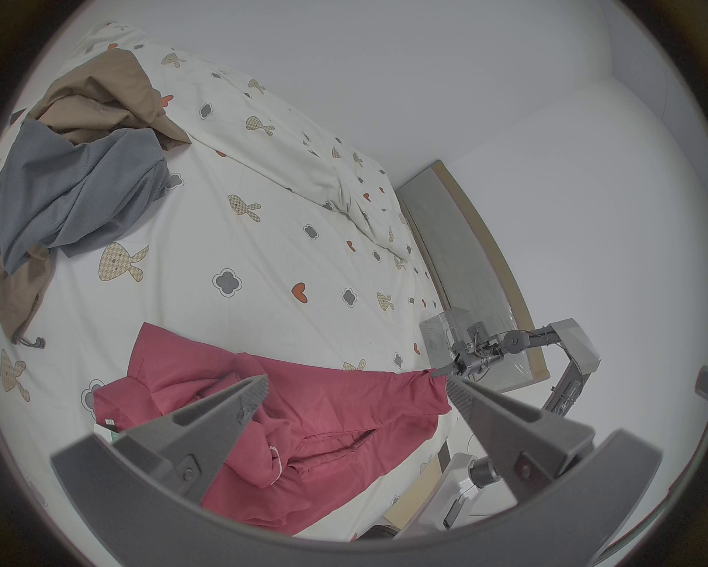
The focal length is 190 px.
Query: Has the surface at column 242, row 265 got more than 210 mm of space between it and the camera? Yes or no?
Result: Yes.
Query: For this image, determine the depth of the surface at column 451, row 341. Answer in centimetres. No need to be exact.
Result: Approximately 61 cm.
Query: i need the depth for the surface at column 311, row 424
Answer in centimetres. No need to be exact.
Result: Approximately 26 cm.
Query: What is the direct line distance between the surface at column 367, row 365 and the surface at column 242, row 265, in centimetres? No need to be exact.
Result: Approximately 34 cm.
